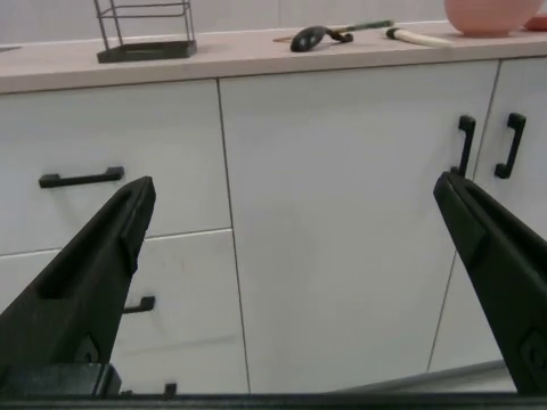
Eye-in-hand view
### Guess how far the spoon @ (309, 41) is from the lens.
52.3 cm.

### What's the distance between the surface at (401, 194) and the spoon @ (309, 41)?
27.6 cm.

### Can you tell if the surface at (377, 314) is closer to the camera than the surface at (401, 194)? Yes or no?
No.

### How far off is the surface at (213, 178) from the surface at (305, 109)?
16.1 cm.

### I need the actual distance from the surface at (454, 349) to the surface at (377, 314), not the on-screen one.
23.3 cm.

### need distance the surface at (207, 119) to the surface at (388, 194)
30.6 cm.

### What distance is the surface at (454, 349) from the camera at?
81.2 cm.

